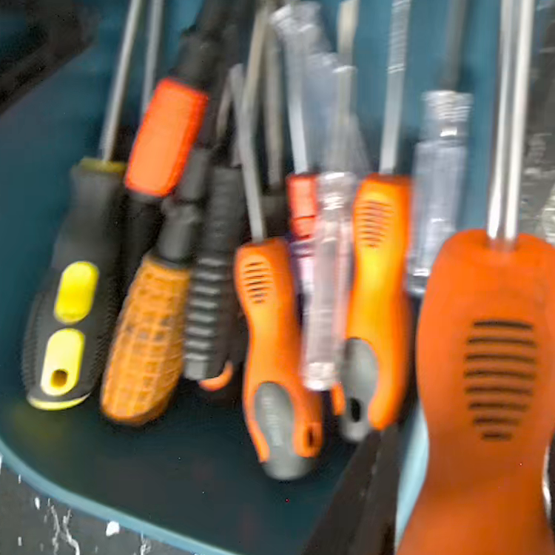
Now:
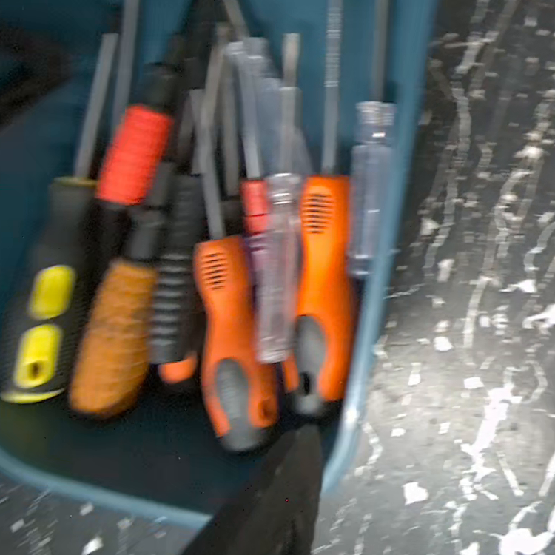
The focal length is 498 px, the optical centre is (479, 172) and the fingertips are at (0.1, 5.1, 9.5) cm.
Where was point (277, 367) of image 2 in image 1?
[324, 394]
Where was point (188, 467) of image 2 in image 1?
[226, 489]
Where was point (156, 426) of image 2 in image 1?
[190, 435]
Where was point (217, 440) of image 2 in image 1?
[258, 465]
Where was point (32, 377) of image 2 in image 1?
[58, 384]
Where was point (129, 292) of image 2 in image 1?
[160, 296]
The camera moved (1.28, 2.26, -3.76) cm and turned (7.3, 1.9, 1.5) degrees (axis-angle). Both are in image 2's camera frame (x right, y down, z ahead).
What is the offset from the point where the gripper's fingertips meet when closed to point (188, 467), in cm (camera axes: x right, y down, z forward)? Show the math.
Same point in image 1: (226, 489)
Lens distortion: small
Without the rotation = (226, 489) rotated by (-7.3, -1.9, -1.5) degrees = (188, 602)
Disparity in y = 602 - 467 = 135 px
Pixels from centre = 602 - 172 = 430 px
Depth = (focal length × move down - pixels from centre × move ahead) / disparity = (498 × 2.26 - 430 × (-3.76)) / 135 = (1125.48 - (-1616.8)) / 135 = 2742.28 / 135 = 20.3 cm
Right of the camera ≈ -11.8 cm
Down from the camera ≈ 11.2 cm
From the fingertips = (right, down, depth) - fingertips = (-11.8, 11.2, 20.3) - (0.1, 5.1, 9.5) = (-11.9, 6.1, 10.8) cm
Would closing now pinch that exact spot? no
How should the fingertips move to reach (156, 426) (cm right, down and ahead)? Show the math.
Same point in image 1: (190, 435)
Lens distortion: small
Without the rotation = (190, 435) rotated by (-7.3, -1.9, -1.5) degrees = (151, 538)
Disparity in y = 538 - 426 = 112 px
Pixels from centre = 538 - 172 = 366 px
Depth = (focal length × move down - pixels from centre × move ahead) / disparity = (498 × 2.26 - 366 × (-3.76)) / 112 = (1125.48 - (-1376.16)) / 112 = 2501.64 / 112 = 22.3 cm
Right of the camera ≈ -14.4 cm
Down from the camera ≈ 10.7 cm
From the fingertips = (right, down, depth) - fingertips = (-14.4, 10.7, 22.3) - (0.1, 5.1, 9.5) = (-14.5, 5.6, 12.8) cm
Would closing now pinch that exact spot? no
